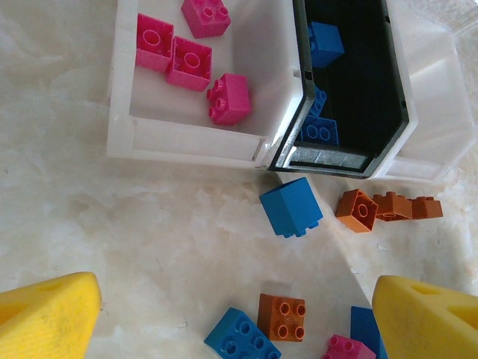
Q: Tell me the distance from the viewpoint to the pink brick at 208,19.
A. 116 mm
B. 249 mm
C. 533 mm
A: B.
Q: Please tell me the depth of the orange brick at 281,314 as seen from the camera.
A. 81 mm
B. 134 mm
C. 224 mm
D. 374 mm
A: C.
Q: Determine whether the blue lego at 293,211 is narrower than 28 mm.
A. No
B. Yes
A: A.
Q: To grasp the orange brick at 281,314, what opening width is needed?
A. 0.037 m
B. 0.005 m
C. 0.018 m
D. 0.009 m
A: A.
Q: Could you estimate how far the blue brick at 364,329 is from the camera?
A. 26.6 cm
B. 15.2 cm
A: A.
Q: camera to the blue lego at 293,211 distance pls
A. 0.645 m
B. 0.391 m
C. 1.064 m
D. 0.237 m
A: D.
